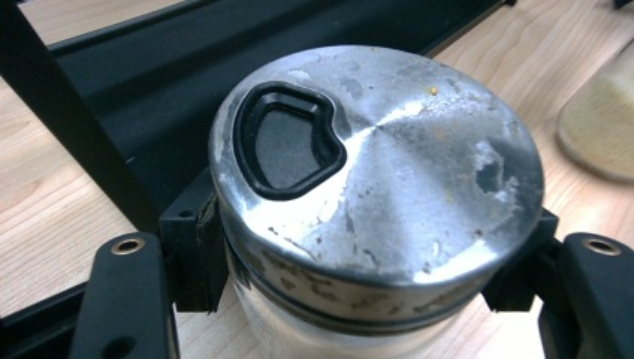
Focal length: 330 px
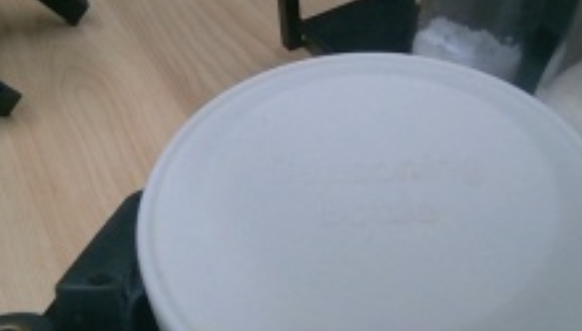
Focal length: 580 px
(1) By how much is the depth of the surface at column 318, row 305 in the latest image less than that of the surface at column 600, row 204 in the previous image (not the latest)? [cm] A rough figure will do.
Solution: 11 centimeters
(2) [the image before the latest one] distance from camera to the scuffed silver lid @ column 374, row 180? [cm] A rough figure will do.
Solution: 7 centimeters
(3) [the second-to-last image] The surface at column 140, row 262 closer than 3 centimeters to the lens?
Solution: No
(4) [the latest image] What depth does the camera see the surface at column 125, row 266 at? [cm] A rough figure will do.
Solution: 7 centimeters
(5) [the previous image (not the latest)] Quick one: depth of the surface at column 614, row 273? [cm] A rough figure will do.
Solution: 6 centimeters
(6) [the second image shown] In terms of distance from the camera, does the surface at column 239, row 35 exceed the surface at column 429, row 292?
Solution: Yes
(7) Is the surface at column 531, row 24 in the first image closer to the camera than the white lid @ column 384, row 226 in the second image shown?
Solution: No
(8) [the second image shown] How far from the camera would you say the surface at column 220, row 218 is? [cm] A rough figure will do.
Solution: 7 centimeters
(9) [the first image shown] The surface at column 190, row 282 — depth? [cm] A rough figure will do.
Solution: 8 centimeters
